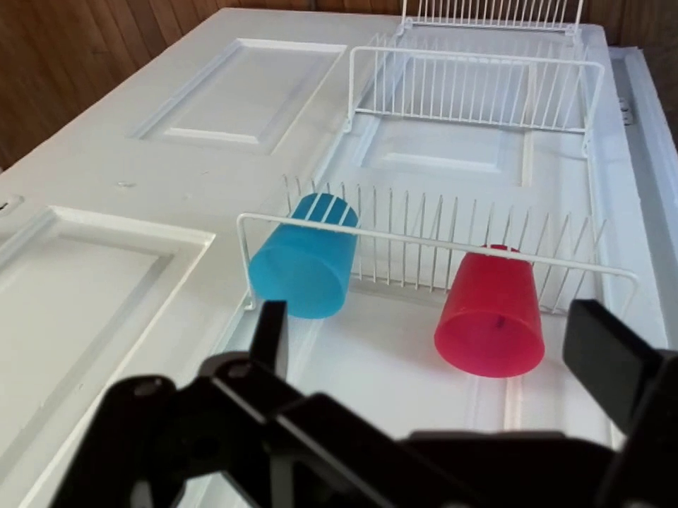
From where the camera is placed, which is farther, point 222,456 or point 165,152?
point 165,152

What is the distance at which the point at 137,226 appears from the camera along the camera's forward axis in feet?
1.915

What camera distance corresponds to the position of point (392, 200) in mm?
605

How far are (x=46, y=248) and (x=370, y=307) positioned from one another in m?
0.368

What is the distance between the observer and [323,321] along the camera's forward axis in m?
0.471

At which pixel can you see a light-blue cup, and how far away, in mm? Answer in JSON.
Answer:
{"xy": [325, 248], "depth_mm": 376}

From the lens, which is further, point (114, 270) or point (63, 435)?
point (114, 270)

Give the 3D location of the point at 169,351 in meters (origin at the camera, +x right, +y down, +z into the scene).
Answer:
(-0.149, 0.086, 0.451)

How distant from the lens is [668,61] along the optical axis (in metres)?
1.014

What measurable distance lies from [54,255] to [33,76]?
1188mm

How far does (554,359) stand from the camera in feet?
1.397

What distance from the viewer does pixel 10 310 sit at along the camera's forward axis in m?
0.500

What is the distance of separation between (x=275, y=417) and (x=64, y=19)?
153.5 centimetres

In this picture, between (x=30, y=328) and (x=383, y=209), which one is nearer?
(x=30, y=328)

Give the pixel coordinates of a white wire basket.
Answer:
[405,238]

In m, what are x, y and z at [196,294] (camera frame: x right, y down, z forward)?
(-0.138, 0.039, 0.499)

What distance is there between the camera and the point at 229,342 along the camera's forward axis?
0.453 meters

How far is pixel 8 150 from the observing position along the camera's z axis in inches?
67.86

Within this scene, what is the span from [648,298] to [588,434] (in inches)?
6.38
